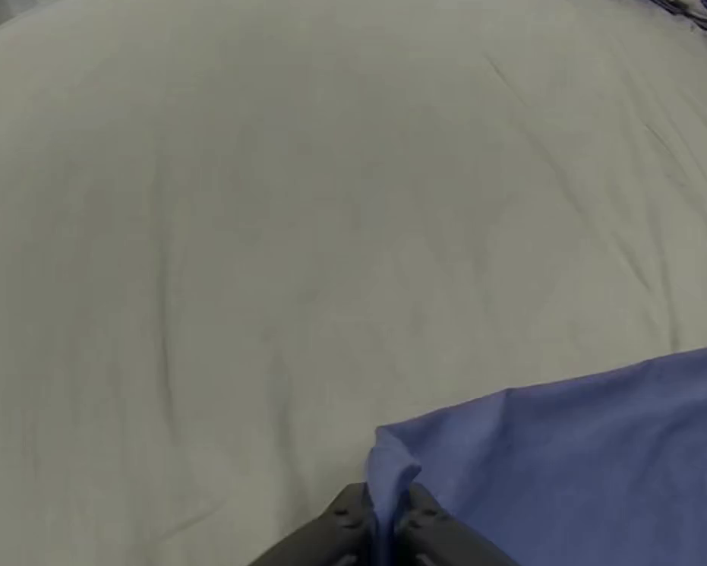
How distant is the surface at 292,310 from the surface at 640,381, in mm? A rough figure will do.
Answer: 183
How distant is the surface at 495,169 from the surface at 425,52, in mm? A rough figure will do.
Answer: 151
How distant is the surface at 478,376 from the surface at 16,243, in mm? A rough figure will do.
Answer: 314
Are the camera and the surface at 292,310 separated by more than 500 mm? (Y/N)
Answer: N
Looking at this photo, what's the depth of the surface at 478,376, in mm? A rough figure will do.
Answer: 198
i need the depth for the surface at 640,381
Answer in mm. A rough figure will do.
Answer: 183
